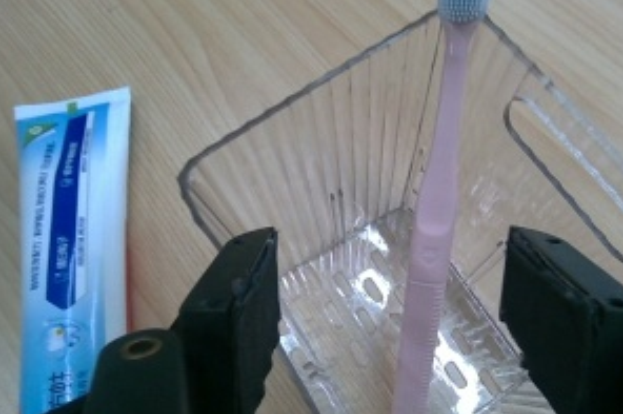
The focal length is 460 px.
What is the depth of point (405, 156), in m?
0.179
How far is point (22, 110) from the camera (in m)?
0.234
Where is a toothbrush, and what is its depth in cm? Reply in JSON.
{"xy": [426, 249], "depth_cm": 13.9}
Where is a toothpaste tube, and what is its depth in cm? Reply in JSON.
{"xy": [72, 133], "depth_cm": 22.4}
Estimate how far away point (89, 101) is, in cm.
23.7
